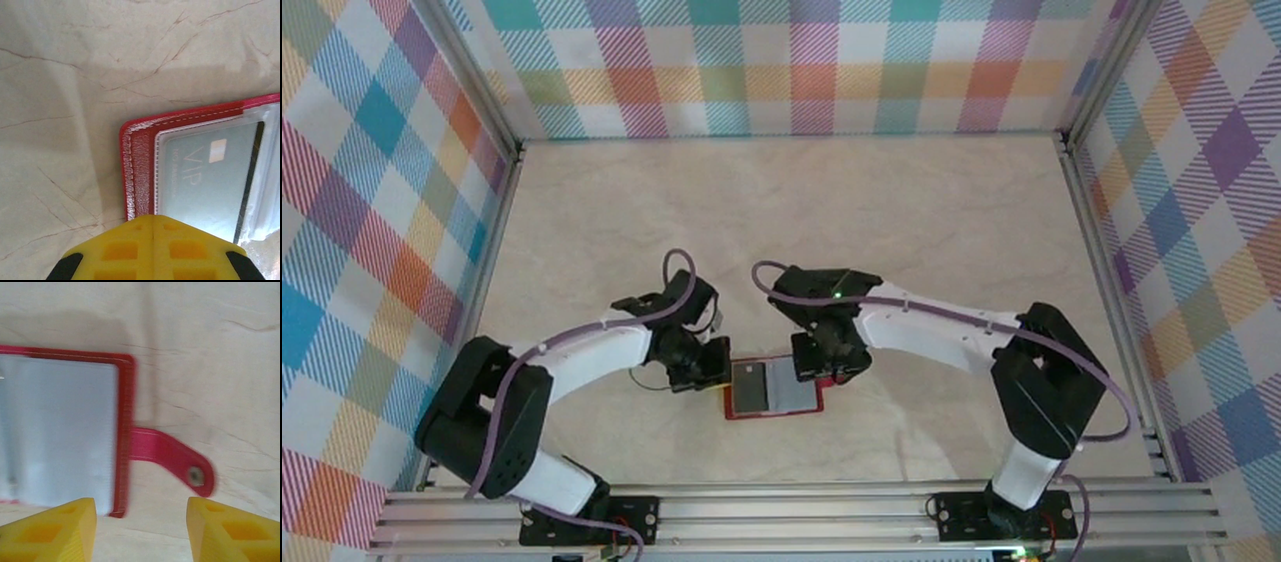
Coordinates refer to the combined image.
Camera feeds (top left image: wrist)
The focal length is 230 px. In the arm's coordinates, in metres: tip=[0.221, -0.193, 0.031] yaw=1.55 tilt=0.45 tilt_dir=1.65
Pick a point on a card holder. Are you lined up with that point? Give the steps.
Card holder: pixel (138, 175)
Spot straight below the gripper: (141, 209)
Offset right in the picture ≈ 0.000 m
Offset up in the picture ≈ 0.018 m
Picture right, in the arm's axes = (cos(yaw), sin(yaw)) = (cos(1.55), sin(1.55)) = (0.021, 1.000)
Picture up, in the arm's axes = (-sin(yaw), cos(yaw)) = (-1.000, 0.021)
Move = offset right · picture right + offset up · picture up = 0.000 · (0.021, 1.000) + 0.018 · (-1.000, 0.021) = (-0.018, 0.000) m
Target = tip + move = (0.221, -0.193) + (-0.018, 0.000) = (0.203, -0.193) m
Distance to move = √((-0.018)² + 0.000²) = 0.018 m
Lined up (within 0.02 m)? 0.018 < 0.02, so yes
